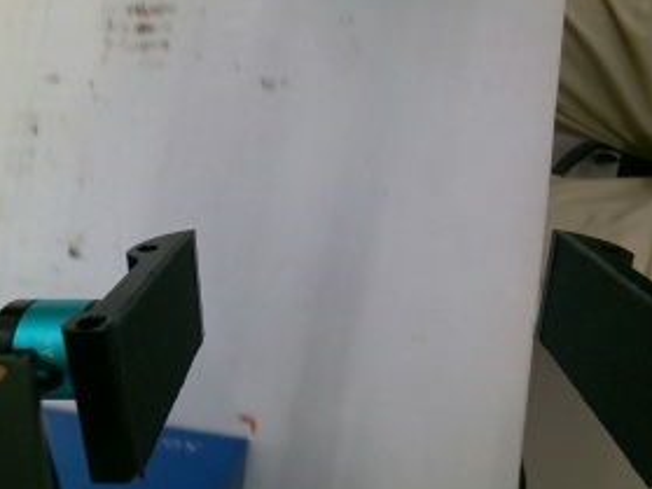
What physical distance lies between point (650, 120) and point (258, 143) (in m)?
0.354

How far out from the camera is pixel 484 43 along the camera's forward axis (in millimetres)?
289

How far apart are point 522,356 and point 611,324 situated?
7.71 inches

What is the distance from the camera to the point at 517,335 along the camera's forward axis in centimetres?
27.1

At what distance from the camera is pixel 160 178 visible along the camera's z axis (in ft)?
0.940

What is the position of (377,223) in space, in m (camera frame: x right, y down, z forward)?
(0.028, -0.011, 0.279)

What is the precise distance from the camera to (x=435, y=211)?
279mm

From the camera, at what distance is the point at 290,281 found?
27.8 centimetres

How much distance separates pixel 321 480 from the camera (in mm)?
266

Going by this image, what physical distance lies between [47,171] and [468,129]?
0.239 metres

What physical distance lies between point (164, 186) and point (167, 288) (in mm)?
209

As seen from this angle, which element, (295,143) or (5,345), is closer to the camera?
(5,345)

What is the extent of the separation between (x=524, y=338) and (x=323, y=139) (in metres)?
0.154

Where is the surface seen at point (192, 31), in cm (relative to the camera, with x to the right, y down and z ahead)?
(-7.7, -12.3, 29.5)

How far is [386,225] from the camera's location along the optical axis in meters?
0.279

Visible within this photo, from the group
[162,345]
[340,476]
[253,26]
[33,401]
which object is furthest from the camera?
[253,26]

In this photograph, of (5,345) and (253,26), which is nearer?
(5,345)

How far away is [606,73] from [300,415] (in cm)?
37.6

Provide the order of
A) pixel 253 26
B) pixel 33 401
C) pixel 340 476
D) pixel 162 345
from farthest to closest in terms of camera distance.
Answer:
pixel 253 26 > pixel 340 476 > pixel 162 345 > pixel 33 401

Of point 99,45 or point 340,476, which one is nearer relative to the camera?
point 340,476

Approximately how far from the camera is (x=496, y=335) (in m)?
0.271

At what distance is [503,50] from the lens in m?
0.288

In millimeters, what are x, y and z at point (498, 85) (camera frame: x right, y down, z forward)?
(97, -90, 286)
